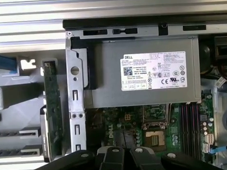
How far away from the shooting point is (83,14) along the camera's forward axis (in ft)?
1.212

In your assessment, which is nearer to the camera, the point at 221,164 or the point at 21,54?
the point at 21,54

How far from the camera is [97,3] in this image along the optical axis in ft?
1.209

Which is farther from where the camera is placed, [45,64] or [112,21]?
[45,64]

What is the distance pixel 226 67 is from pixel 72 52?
26.5cm

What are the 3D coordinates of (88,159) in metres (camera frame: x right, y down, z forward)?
(-0.013, 0.040, 0.104)

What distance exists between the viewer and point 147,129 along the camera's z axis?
1.216 feet

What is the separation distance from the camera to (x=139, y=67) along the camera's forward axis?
22.3 cm

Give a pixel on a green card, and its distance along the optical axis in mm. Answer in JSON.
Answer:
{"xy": [53, 114], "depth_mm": 319}

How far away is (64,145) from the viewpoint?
14.02 inches

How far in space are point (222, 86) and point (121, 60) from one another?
10.00 inches

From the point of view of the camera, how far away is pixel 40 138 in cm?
37.3

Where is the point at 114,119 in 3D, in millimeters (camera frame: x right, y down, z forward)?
(1, 67, 368)

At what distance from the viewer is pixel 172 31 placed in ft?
0.697

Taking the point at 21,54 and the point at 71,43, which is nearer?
the point at 71,43

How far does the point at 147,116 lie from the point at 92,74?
196mm

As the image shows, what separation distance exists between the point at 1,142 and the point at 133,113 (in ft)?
0.877

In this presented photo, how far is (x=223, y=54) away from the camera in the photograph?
0.750 ft
